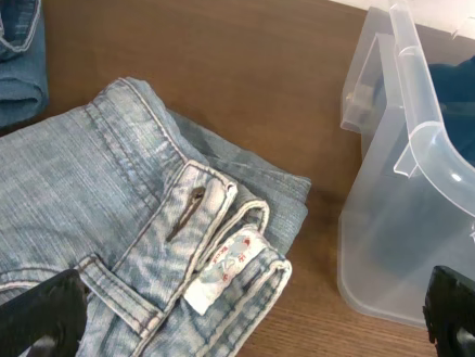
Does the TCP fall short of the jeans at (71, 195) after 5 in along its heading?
no
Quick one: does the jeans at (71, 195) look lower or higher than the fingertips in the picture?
higher
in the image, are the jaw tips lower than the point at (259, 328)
no
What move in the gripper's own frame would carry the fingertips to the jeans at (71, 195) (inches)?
4.0 in to the left, then 1.1 in down, then 3.7 in forward
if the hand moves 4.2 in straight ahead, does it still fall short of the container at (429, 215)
no
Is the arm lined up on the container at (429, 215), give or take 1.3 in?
no
